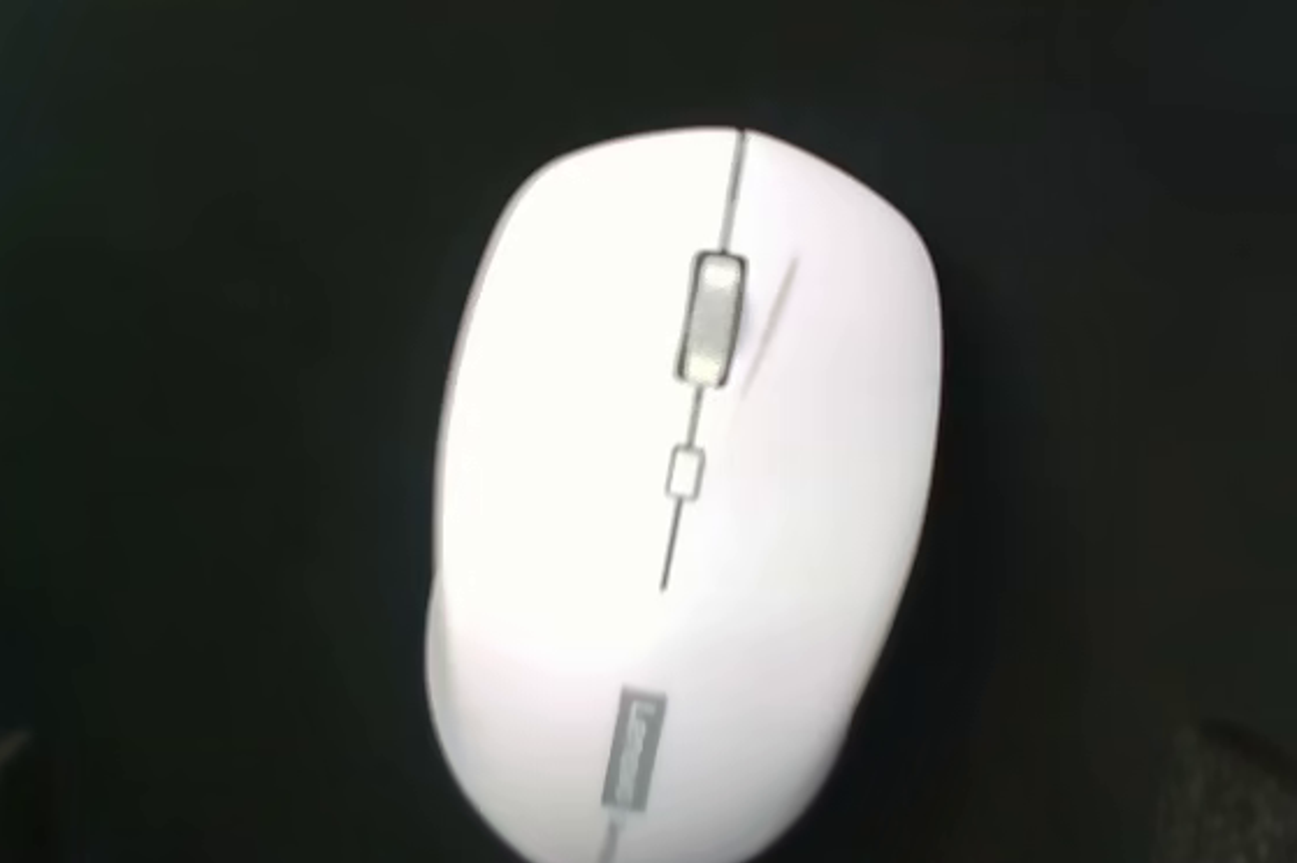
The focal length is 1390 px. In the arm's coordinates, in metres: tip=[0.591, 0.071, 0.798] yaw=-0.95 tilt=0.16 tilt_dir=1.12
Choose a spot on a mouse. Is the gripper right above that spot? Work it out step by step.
Mouse: at (683, 511)
Spot straight below the gripper: (615, 603)
Gap right in the image ≈ 0.007 m
Gap up in the image ≈ 0.010 m
Image right, in the arm's axes = (cos(yaw), sin(yaw)) = (cos(-0.95), sin(-0.95)) = (0.582, -0.813)
Image up, in the arm's axes = (-sin(yaw), cos(yaw)) = (0.813, 0.582)
Move = gap right * image right + gap up * image up = 0.007 * (0.582, -0.813) + 0.010 * (0.813, 0.582) = (0.012, 0.000) m
New position = tip + move = (0.591, 0.071) + (0.012, 0.000) = (0.603, 0.071) m
Distance to move = sqrt(0.012^2 + 0.000^2) = 0.012 m
Lined up (within 0.02 m)? 0.012 < 0.02, so yes
